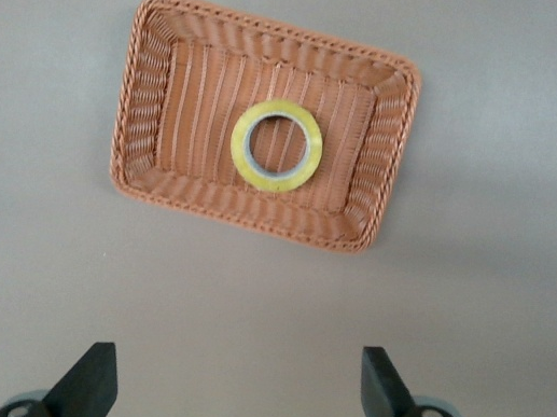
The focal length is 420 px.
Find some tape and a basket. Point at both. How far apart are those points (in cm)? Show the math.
Tape: pixel (276, 182), depth ≈ 54.0 cm
Basket: pixel (140, 110), depth ≈ 52.9 cm
Difference in the image plane ≈ 19.5 cm
Depth difference = 54.0 − 52.9 = 1.1 cm
Straight-line distance = √(difference in the image plane² + depth difference²) = √(19.5² + 1.1²) = 19.5 cm
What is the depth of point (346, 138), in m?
0.56
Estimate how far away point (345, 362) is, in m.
0.63
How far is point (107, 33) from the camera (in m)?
0.54
